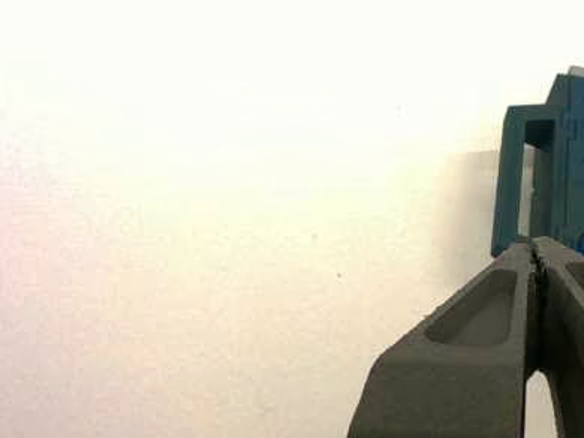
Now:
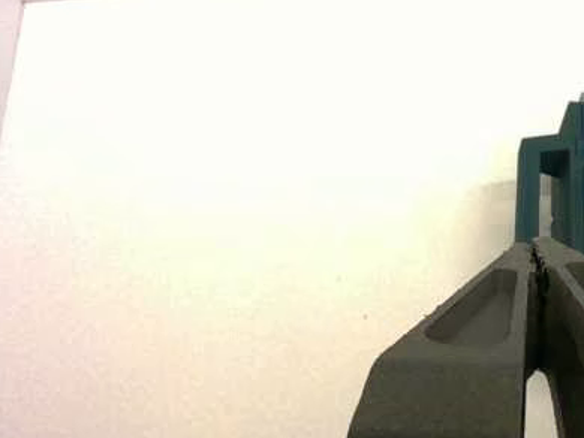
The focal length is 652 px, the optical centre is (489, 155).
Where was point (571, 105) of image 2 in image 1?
[559, 77]
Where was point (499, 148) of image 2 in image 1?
[483, 117]
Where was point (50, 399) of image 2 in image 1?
[11, 338]
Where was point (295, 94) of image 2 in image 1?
[281, 51]
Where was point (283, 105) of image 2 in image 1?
[268, 60]
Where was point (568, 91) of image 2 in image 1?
[557, 66]
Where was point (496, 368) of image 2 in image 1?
on the gripper
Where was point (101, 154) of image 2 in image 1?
[77, 96]
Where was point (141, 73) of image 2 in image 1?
[123, 19]
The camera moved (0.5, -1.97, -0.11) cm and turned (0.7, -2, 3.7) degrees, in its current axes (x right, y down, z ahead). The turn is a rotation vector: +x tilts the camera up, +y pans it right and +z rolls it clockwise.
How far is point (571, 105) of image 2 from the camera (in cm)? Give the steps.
Match in image 1: (559, 77)
Lens distortion: small
Without the rotation = (559, 77) rotated by (-0.7, 2, -3.7) degrees = (577, 80)
Disparity in y = 80 − 105 = -25 px
Pixels from centre = 80 − 155 = -75 px
Depth = (focal length × move down − pixels from centre × move ahead) ÷ disparity = (652 × (-1.97) − (-75) × (-0.11)) ÷ (-25) = (-1284.44 − 8.25) ÷ (-25) = -1292.69 ÷ (-25) = 51.7 cm
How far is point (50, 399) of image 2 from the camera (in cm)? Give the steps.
Match in image 1: (11, 338)
Lens distortion: too large to triangulate
Estimated depth ≈ 44.3 cm
